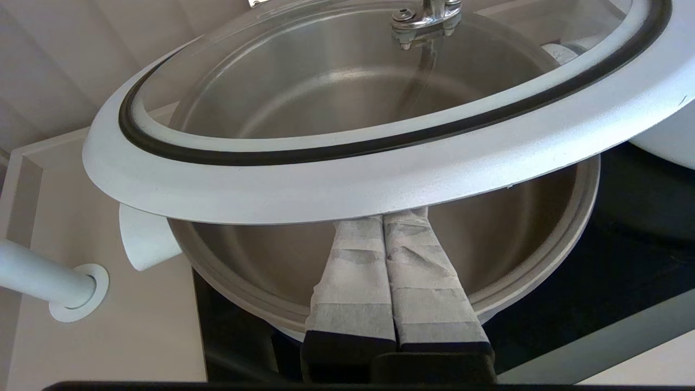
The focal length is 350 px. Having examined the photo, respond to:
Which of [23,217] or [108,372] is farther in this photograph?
[23,217]

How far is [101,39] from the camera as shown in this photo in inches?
15.07

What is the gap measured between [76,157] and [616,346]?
60.7cm

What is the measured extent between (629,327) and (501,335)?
0.11m

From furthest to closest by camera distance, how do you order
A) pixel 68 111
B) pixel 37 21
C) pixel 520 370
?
1. pixel 68 111
2. pixel 37 21
3. pixel 520 370

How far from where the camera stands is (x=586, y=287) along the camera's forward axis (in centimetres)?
32.0

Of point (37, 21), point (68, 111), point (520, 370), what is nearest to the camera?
point (520, 370)

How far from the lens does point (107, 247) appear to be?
374mm

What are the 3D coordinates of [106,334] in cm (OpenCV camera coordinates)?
(-22.2, 12.4, 32.5)

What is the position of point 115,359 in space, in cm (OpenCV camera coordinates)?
(-20.5, 14.2, 31.2)

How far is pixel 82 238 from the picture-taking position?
38.3 centimetres

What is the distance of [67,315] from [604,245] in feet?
1.70

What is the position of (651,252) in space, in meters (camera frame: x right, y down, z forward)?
(0.288, 0.050, 0.334)

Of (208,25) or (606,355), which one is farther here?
(208,25)

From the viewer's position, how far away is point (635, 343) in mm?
296

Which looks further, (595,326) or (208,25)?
(208,25)

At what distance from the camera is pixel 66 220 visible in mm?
397

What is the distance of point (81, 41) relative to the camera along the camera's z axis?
0.38 m

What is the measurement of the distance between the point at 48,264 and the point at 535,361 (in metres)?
0.42

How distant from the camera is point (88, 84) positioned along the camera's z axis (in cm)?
41.6

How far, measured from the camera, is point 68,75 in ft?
1.31

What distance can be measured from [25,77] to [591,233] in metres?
0.62

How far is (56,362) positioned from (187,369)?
125mm
